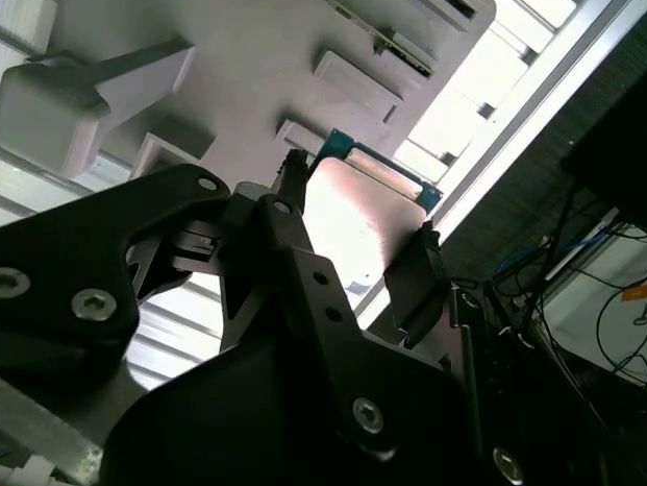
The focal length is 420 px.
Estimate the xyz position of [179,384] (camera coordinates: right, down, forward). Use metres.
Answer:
(-0.022, 0.021, 0.063)

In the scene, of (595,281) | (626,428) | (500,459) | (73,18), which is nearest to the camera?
(500,459)

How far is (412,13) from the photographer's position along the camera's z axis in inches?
9.34

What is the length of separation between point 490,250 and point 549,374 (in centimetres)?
132.4

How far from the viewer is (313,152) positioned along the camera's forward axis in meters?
0.270

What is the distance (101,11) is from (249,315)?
0.237m

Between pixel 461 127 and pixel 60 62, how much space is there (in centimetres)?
25.1

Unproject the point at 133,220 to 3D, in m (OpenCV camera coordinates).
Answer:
(-0.039, -0.005, 0.084)

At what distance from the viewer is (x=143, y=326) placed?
1.226 feet

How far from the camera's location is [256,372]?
70 millimetres

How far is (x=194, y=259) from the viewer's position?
0.103 m

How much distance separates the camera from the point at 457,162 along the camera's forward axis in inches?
11.54

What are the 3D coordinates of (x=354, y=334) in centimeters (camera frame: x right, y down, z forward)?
(0.6, 1.7, 7.7)

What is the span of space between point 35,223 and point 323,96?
0.708 ft

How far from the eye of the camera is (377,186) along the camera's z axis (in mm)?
136

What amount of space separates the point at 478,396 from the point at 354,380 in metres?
0.027

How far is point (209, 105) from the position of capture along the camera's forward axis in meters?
0.265

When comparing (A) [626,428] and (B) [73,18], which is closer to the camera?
(B) [73,18]

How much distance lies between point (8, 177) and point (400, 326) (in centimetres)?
31.0

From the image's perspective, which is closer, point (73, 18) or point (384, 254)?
point (384, 254)

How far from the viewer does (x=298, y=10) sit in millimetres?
237

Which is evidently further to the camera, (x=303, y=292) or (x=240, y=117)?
(x=240, y=117)

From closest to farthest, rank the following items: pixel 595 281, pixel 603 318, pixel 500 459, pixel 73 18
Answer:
pixel 500 459 → pixel 73 18 → pixel 595 281 → pixel 603 318
